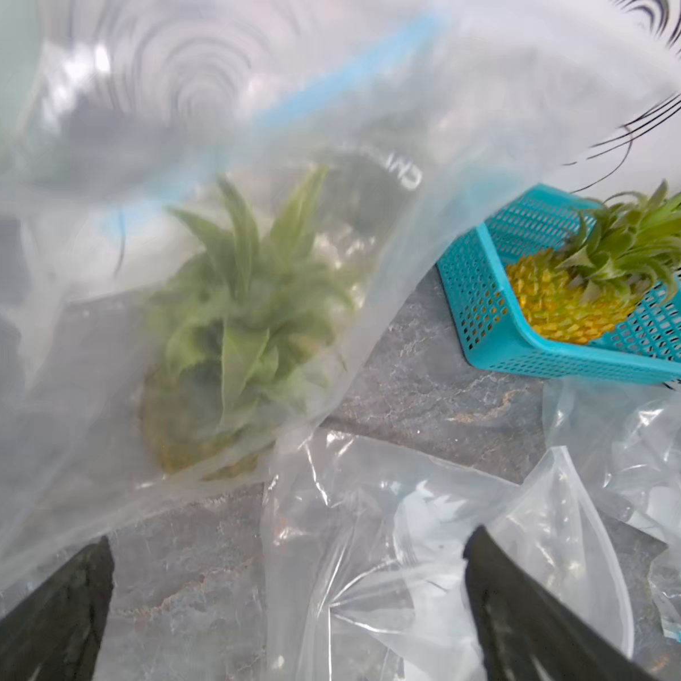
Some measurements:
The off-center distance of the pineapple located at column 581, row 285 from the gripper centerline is twenty-nine centimetres to the right.
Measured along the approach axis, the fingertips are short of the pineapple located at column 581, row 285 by twenty-nine centimetres.
